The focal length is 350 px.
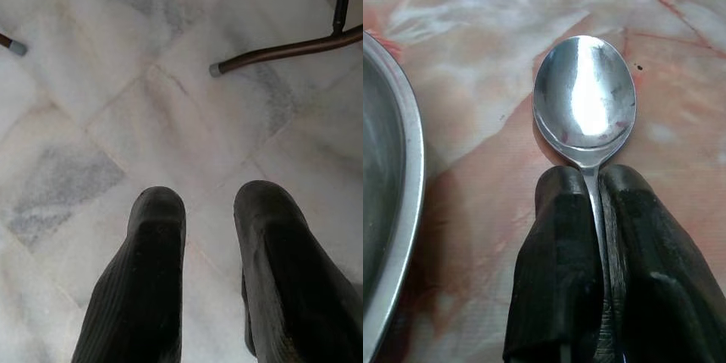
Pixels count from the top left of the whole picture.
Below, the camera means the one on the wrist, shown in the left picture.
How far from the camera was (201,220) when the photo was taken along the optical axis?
65.1 centimetres

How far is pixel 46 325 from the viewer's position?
0.662 meters

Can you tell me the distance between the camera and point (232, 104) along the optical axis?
2.216ft

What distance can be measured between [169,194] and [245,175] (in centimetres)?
56.6

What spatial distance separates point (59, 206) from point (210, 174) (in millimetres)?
301

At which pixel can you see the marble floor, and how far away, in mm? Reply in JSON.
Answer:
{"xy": [65, 152], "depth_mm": 699}

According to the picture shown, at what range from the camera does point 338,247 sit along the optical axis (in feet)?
2.044

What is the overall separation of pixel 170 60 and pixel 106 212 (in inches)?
12.88

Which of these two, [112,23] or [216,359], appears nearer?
[216,359]

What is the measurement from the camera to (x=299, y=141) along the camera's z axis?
0.653 meters

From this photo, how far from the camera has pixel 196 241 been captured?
0.646 metres

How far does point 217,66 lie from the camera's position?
0.665 meters

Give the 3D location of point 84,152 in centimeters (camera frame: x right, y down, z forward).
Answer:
(-19.3, -5.7, 69.4)

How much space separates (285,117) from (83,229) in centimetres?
44.4

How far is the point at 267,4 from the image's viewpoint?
0.693 m

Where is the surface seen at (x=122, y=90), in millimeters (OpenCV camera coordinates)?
(-119, -182, 704)

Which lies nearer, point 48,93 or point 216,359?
point 216,359
